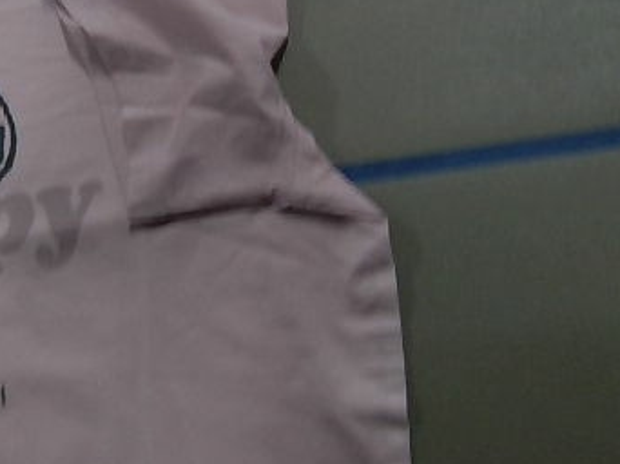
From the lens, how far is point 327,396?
1.217 feet

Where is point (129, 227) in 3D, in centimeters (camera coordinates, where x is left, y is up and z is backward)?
(8.8, 0.2, -40.4)

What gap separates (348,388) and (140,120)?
0.17 m

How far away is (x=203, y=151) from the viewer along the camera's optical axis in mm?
404

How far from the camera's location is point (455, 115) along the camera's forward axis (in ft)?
1.28

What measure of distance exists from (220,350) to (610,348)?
165 mm

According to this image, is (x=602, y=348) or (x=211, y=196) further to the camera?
(x=211, y=196)

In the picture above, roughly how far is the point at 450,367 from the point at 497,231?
6.2 cm

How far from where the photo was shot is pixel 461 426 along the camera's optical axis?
1.179 feet

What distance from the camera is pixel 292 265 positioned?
1.271 feet

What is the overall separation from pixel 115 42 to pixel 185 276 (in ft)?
0.43

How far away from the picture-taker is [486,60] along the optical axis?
15.50 inches

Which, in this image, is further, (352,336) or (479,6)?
(479,6)

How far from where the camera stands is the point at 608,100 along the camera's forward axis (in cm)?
38.0

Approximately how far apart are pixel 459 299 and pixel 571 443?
7.1 cm

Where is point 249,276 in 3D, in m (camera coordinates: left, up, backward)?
(0.028, -0.021, -0.390)

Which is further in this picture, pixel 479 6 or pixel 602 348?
pixel 479 6

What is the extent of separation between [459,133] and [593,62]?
66 mm

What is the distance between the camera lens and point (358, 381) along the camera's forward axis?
37.0 cm

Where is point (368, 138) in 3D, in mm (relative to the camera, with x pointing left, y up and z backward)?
(-27, 44, -395)

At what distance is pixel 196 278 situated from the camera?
39.3 cm
